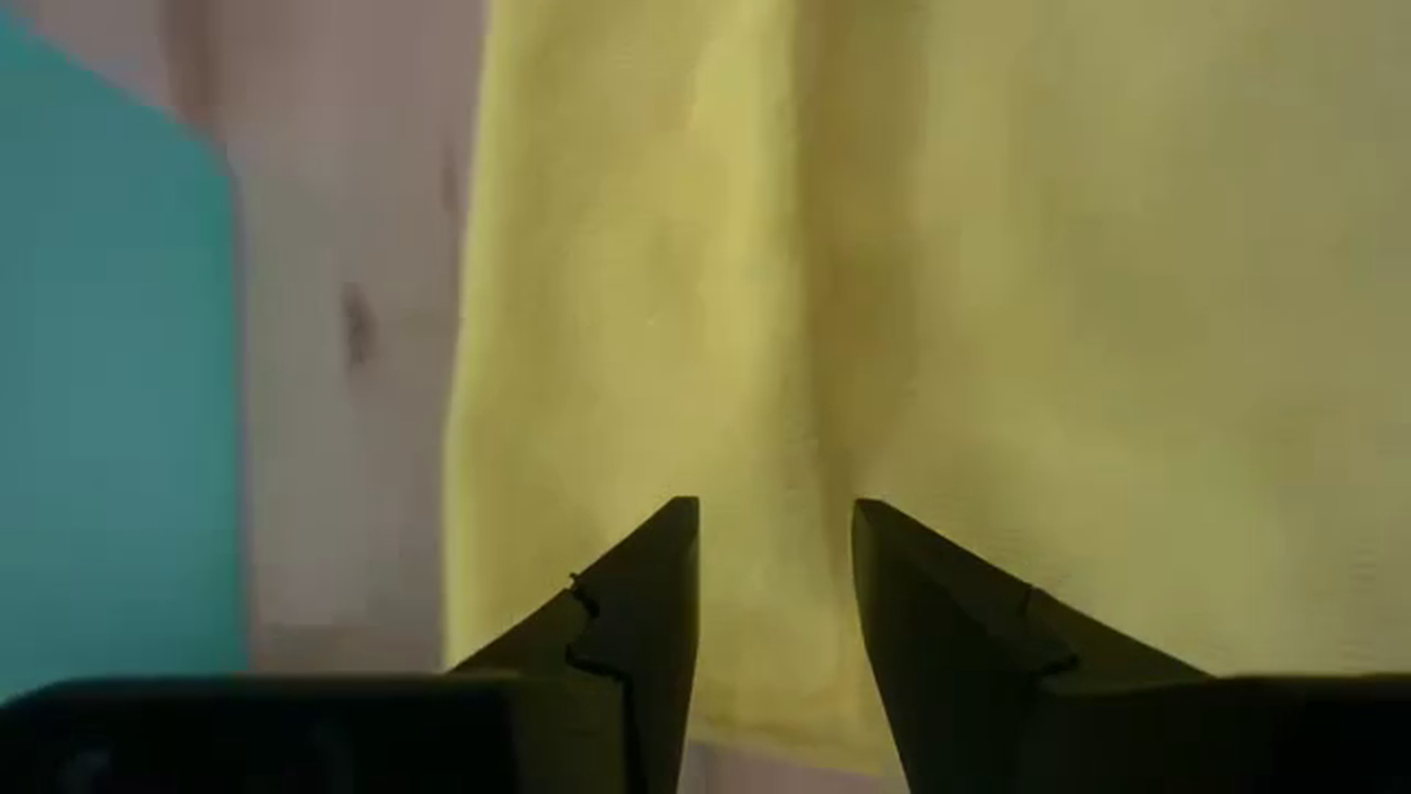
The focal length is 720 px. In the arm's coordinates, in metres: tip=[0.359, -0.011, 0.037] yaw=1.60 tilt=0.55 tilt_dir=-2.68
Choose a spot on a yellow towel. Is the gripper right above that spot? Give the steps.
Yellow towel: pixel (953, 256)
Spot straight below the gripper: (802, 525)
Offset right in the picture ≈ 0.029 m
Offset up in the picture ≈ 0.049 m
Picture right, in the arm's axes = (cos(yaw), sin(yaw)) = (cos(1.60), sin(1.60)) = (-0.029, 1.000)
Picture up, in the arm's axes = (-sin(yaw), cos(yaw)) = (-1.000, -0.029)
Move = offset right × picture right + offset up × picture up = 0.029 × (-0.029, 1.000) + 0.049 × (-1.000, -0.029) = (-0.050, 0.028) m
Target = tip + move = (0.359, -0.011) + (-0.050, 0.028) = (0.309, 0.017) m
Length of the move = √((-0.050)² + 0.028²) = 0.057 m
Lined up (within 0.02 m)? 0.057 ≥ 0.02, so no
